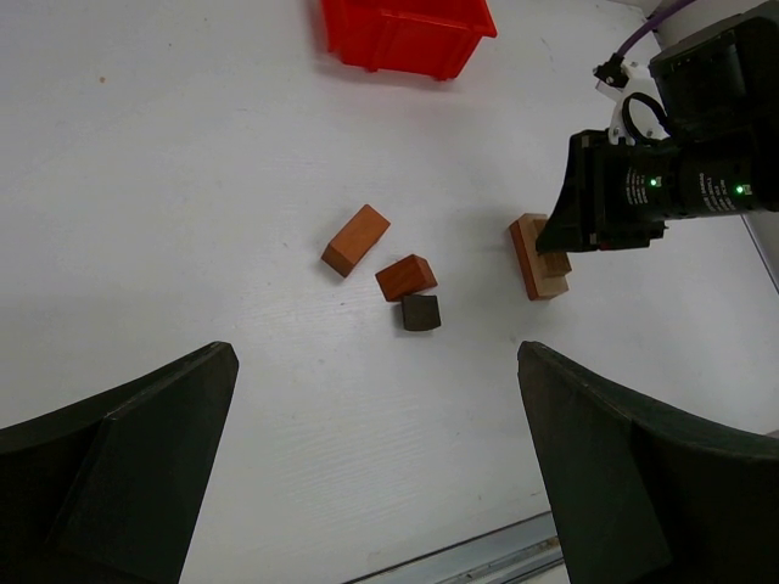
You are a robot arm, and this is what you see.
Is the orange-brown block seen at (366, 228) too wide relative to a 0.01 meters gripper opening?
yes
where is the dark block seen at (420, 309) relative to the red bin seen at (429, 37) in camera left/right, up/down, forward/back terms?
0.013 meters to the left; 0.288 meters down; 0.071 meters back
For moving the red bin seen at (429, 37) to the orange-brown block seen at (366, 228), state the direction in the image: up or down.
down
